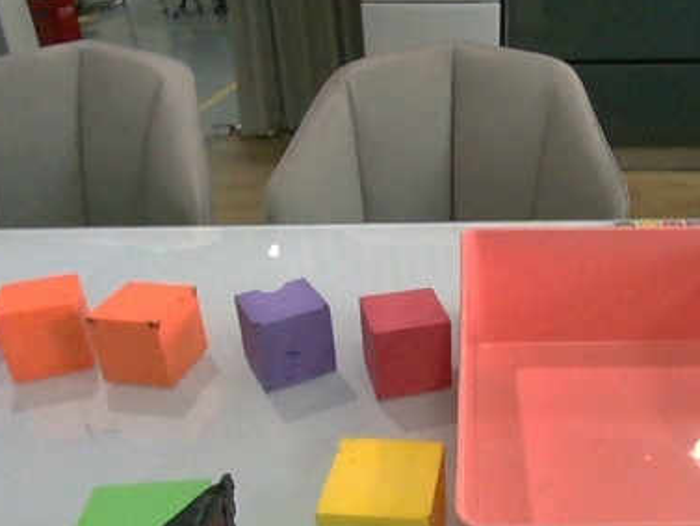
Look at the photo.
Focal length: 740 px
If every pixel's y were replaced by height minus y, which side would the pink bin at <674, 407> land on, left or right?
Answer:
right
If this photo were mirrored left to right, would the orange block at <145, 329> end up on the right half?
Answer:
yes
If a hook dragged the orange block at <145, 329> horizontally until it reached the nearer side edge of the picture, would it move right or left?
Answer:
left
